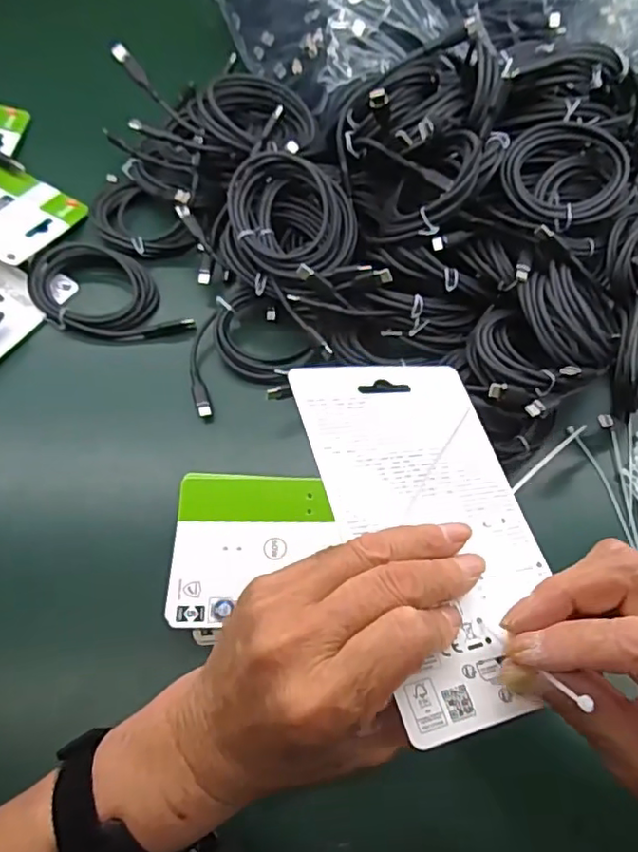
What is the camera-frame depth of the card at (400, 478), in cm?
27.8
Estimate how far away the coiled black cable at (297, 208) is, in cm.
42.5
